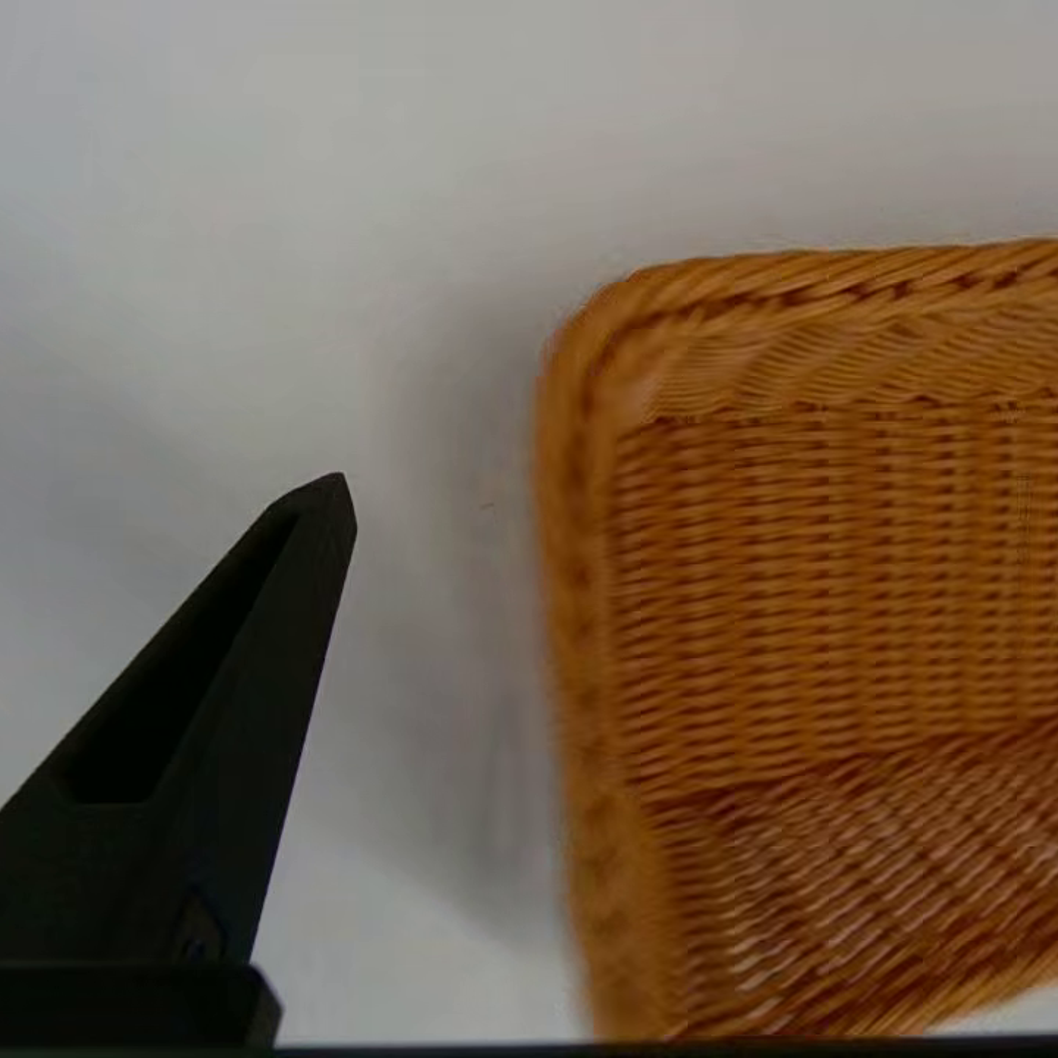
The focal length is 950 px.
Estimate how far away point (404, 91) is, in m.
0.242
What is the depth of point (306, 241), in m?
0.239
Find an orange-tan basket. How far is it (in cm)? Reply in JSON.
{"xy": [1008, 634], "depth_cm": 32.2}
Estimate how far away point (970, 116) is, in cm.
30.5
